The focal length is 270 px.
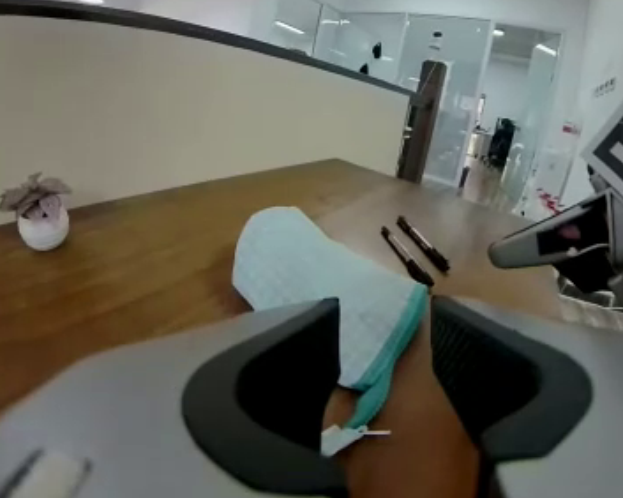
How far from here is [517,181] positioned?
2.756m

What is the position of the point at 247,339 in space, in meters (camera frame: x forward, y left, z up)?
(0.086, 0.020, -0.028)

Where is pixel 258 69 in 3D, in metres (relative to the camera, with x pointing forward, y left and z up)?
(0.467, 0.126, 0.344)

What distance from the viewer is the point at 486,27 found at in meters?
2.008

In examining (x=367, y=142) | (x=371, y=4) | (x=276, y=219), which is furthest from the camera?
(x=371, y=4)

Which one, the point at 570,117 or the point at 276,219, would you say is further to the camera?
the point at 570,117

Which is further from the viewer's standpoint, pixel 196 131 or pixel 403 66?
pixel 403 66

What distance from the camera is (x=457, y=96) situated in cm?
266.4

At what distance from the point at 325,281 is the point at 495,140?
158.28 inches

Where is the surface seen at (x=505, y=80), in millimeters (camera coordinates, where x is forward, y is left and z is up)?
(2482, -2599, 2247)

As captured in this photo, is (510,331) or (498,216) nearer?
(510,331)

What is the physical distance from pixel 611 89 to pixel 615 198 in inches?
84.74

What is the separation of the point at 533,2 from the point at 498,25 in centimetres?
53.9

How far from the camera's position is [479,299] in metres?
0.275

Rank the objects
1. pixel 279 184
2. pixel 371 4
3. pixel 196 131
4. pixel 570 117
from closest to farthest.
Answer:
pixel 196 131 → pixel 279 184 → pixel 570 117 → pixel 371 4

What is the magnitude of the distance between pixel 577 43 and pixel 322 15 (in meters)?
3.551

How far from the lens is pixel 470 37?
7.223 feet

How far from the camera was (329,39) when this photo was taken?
3.299 m

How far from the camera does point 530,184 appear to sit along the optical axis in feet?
6.625

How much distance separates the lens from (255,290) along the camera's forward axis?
239 millimetres

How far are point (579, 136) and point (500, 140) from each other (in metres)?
1.635

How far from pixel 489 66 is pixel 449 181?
1.826m

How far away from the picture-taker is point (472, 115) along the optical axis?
266.7cm
